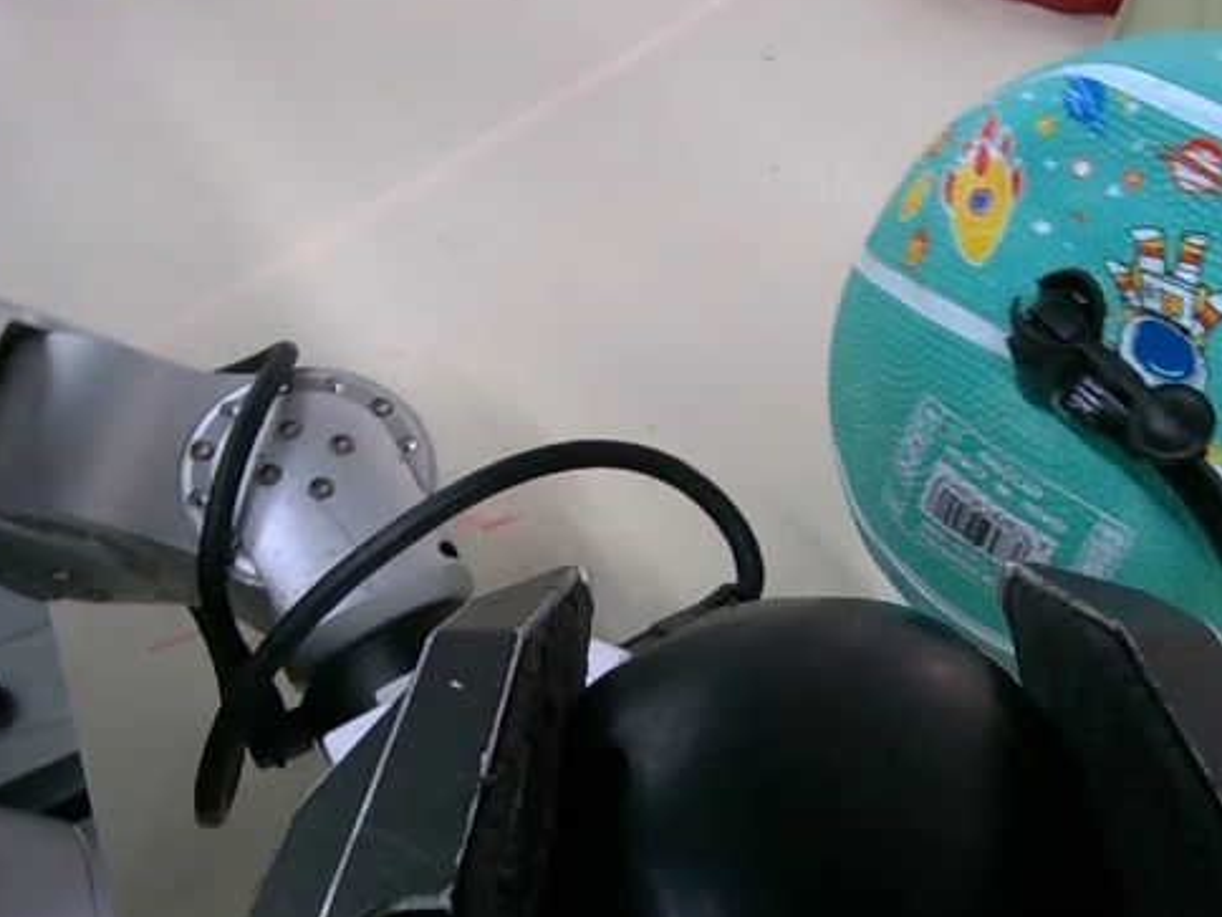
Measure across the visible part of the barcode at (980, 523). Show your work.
True span: about 2.8 cm
Edges: (927, 488), (1028, 555)
Span in pixels = sqrt((1028 - 927)^2 + (555 - 488)^2) = 121 px
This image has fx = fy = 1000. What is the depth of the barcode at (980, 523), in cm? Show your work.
Depth = focal length * true span / span in pixels = 1000 * 2.8 / 121 = 23.1 cm
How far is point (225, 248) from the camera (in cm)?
42.4
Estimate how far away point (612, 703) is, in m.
0.09
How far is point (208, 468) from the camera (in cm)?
23.0
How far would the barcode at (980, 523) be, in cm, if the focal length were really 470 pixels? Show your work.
Depth = focal length * true span / span in pixels = 470 * 2.8 / 121 = 10.9 cm
